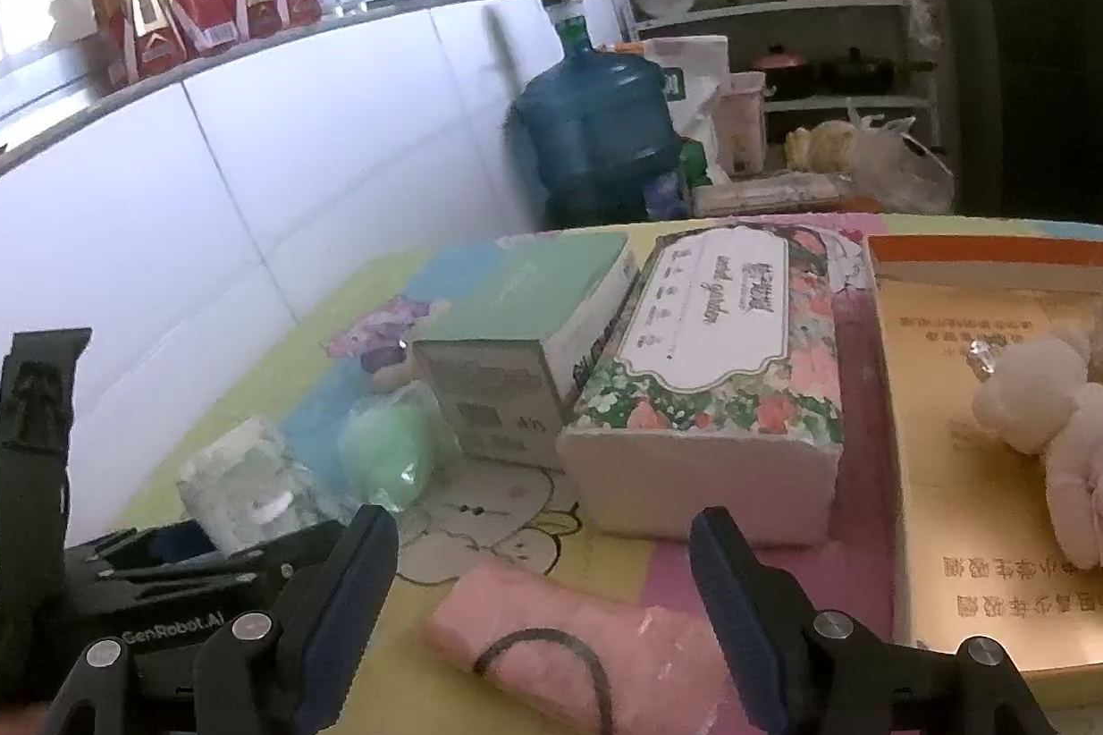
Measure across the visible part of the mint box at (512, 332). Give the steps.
True span ≈ 10.8 cm
Opposite edges: (466, 450), (552, 233)
Apparent span = √((552 − 466)² + (450 − 233)²) = 233 px
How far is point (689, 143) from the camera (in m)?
1.091
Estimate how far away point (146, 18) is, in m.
0.299
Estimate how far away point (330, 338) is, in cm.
41.6
